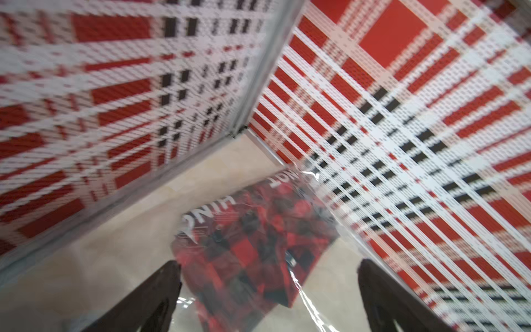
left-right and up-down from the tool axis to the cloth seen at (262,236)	1 cm to the left / 21 cm down.
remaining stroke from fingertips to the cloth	22 cm.
